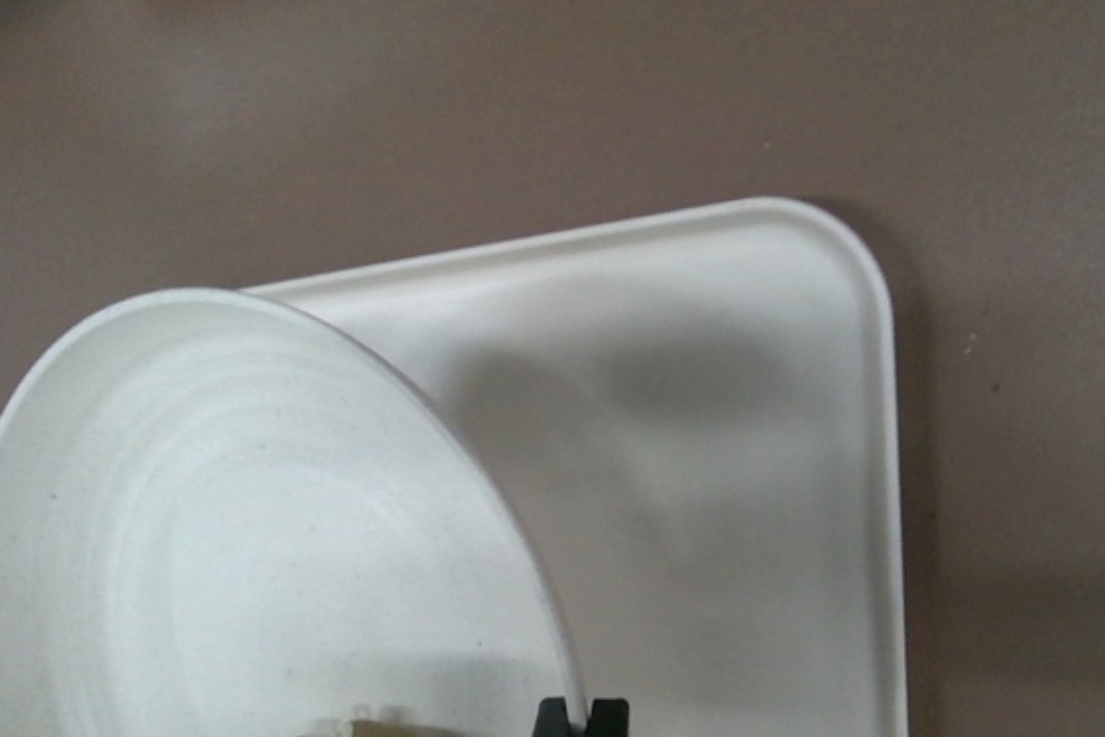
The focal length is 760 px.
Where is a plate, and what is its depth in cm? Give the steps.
Position in the image: (260, 553)
Edges: (133, 299), (292, 736)
Size in pixels = √((292 − 133)² + (736 − 299)²) = 465 px
True size ≈ 11.7 cm
Distance from the camera = focal length × true size ÷ size in pixels = 760 × 11.7 ÷ 465 = 19.1 cm
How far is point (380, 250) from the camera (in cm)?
26.0
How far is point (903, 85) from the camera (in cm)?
18.5
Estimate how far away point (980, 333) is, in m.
0.187
